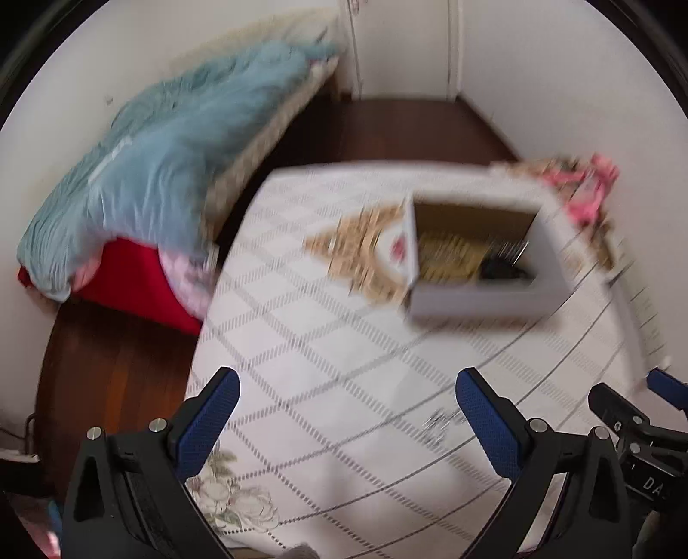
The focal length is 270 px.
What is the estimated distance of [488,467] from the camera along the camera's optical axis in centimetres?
18.1

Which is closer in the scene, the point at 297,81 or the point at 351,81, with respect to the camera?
the point at 297,81

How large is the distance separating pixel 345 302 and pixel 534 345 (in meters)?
0.225

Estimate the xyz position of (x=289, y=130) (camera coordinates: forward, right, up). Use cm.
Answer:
(157.6, -40.0, 113.2)

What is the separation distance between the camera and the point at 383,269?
1.023 feet

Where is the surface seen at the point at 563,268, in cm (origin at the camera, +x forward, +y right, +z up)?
(20.8, 23.1, 2.5)

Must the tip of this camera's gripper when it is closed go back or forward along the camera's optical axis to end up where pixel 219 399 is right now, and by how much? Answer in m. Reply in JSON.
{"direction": "back", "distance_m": 0.043}

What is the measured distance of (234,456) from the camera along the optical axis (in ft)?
0.691

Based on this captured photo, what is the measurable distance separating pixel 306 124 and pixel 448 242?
1.769 metres

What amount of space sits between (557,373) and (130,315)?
133.6cm

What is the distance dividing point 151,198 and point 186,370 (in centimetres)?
61.9

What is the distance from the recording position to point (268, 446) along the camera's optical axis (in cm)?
21.7

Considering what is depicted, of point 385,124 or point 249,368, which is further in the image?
point 385,124

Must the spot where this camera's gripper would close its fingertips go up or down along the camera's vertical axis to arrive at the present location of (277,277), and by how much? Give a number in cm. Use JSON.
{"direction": "up", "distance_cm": 5.2}

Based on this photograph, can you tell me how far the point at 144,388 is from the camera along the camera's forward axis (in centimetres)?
69.2

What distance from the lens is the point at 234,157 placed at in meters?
0.507

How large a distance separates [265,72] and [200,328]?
0.914 meters

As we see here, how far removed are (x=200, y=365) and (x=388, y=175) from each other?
404 millimetres

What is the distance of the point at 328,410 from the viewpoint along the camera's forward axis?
23.3cm

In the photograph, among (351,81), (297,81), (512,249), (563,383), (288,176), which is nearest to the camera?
(563,383)

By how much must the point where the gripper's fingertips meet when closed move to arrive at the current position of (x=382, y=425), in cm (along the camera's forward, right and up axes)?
(8.9, 3.4, -8.8)

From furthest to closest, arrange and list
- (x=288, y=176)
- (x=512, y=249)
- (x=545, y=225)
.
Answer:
(x=288, y=176)
(x=512, y=249)
(x=545, y=225)

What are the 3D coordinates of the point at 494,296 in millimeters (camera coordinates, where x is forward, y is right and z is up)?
(214, 136, -4)

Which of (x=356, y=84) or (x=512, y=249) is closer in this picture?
(x=512, y=249)

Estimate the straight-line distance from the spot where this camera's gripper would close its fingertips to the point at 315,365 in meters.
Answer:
0.137

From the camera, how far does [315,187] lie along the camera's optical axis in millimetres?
419

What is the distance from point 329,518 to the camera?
17.3cm
